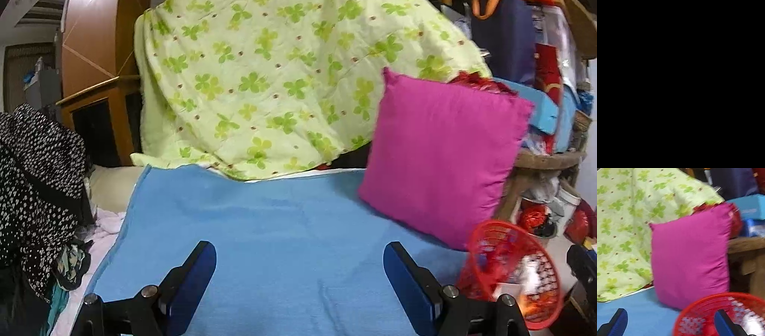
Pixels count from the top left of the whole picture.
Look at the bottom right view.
[request] What's the z-distance of point (712, 191) from the camera?
[reply] 69.8 centimeters, roughly.
[request] Of the two, point (667, 217) and point (601, 214), which one is farther back?
[reply] The farther one is point (601, 214).
[request] Estimate depth: point (665, 248).
[reply] 51.3 centimeters from the camera.
[request] nearer the camera? point (690, 331) or point (746, 282)
[reply] Point (690, 331), I think.
[request] Estimate the distance from the camera to point (649, 235).
[reply] Looks like 90.2 centimeters.
[request] What distance separates point (665, 248) from point (667, 217)?
[reply] Best guess: 32.3 centimeters.
